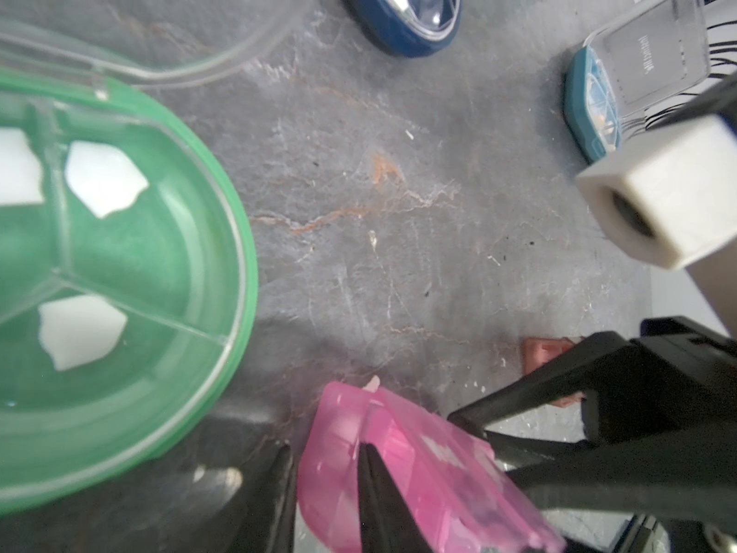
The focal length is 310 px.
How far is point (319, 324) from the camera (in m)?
0.107
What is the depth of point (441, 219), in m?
0.153
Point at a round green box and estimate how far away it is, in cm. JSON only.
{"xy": [243, 287], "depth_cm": 7.4}
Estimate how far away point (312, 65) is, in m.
0.107
